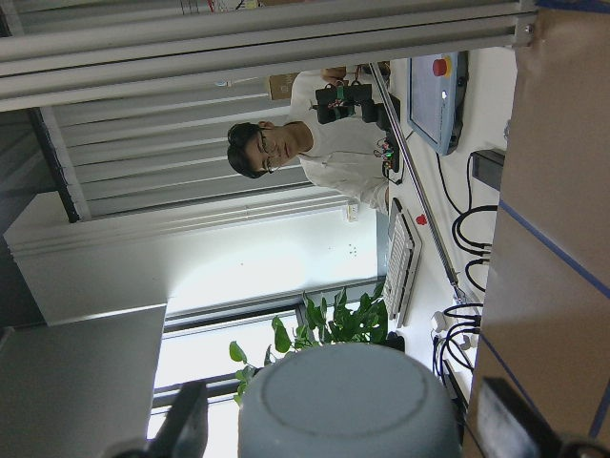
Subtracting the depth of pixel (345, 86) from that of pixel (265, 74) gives -739 millimeters.
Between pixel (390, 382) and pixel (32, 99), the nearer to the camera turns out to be pixel (390, 382).
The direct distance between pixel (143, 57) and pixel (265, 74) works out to 116 millimeters.
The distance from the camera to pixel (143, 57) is 418 millimeters.
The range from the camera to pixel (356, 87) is 1171 millimeters.
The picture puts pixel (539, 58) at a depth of 470 millimeters.
